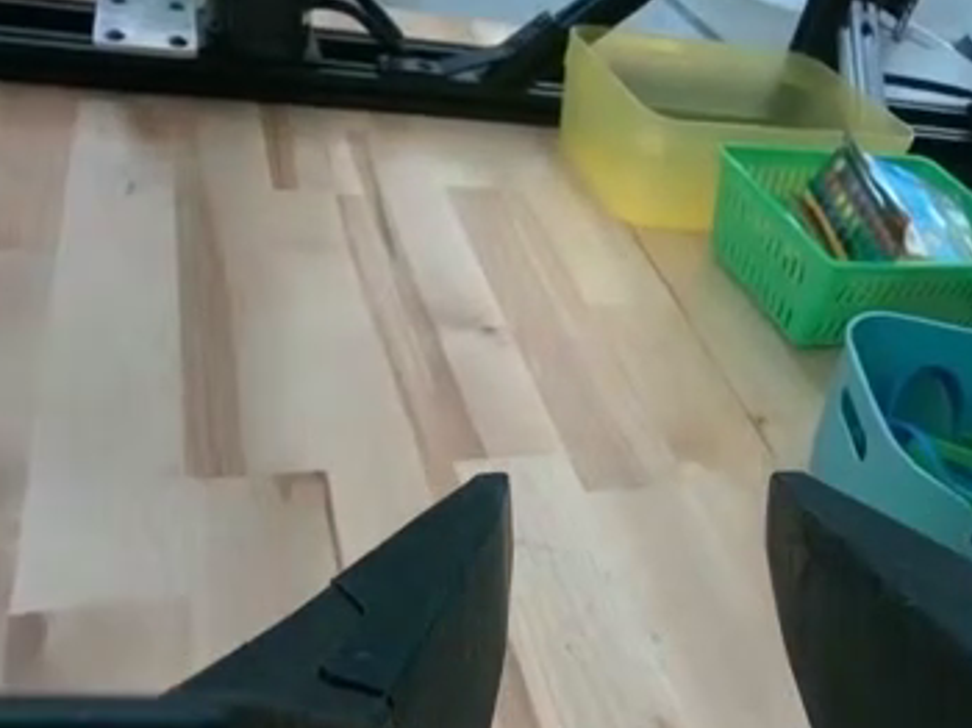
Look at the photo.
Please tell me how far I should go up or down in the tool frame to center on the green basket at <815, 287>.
For the arm to point straight at the green basket at <815, 287>, its up/down shift in the gripper frame is 57mm down.

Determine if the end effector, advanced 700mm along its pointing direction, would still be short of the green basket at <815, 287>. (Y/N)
N

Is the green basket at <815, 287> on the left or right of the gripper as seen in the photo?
Relative to the gripper, the green basket at <815, 287> is on the right.

